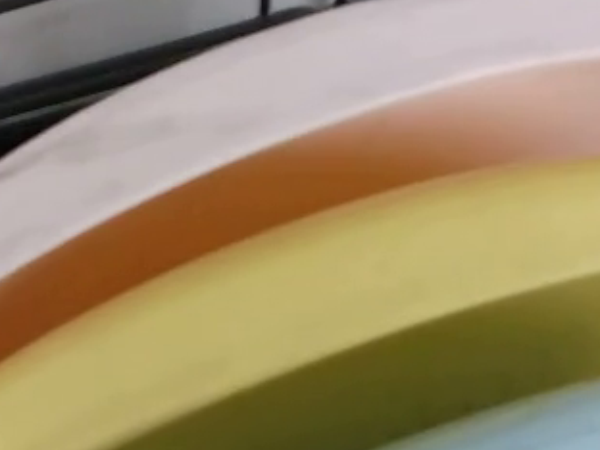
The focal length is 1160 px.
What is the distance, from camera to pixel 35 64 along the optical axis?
338mm

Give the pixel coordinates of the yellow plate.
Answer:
(245, 431)

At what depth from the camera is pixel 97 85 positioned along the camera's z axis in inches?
13.48

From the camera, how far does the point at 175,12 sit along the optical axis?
0.343m

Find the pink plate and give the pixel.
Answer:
(150,197)

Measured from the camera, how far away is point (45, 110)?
0.342 meters
